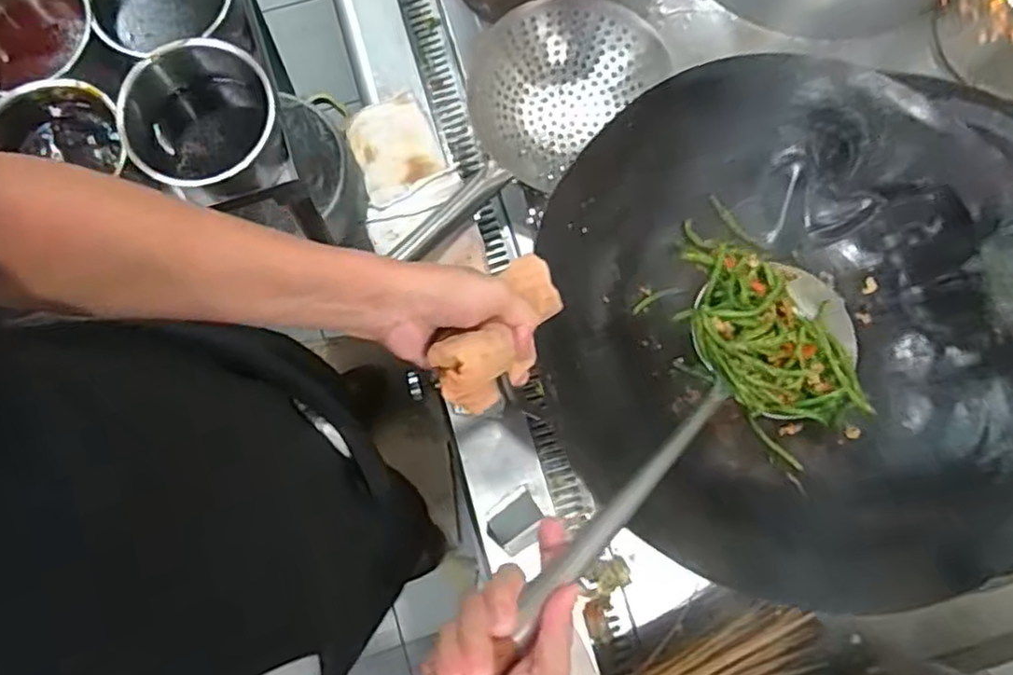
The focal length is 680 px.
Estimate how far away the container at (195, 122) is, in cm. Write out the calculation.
Opposite edges: (117, 122), (281, 122)
Real size ≈ 18.5 cm
Size in pixels = 281 − 117 = 164 px
Depth = focal length × real size / size in pixels = 680 × 18.5 / 164 = 76.7 cm
